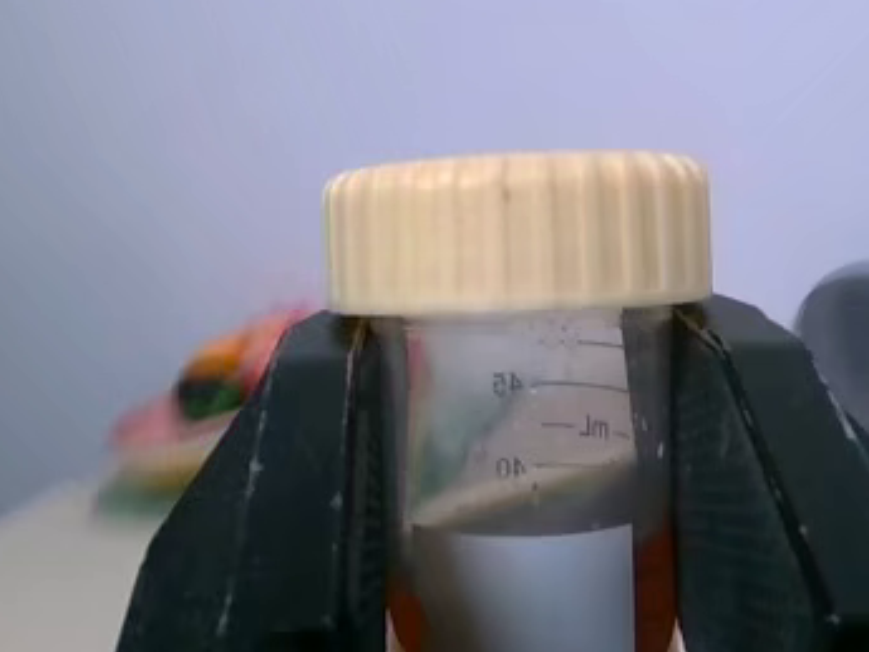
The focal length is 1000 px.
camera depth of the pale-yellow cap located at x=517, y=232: 3 in
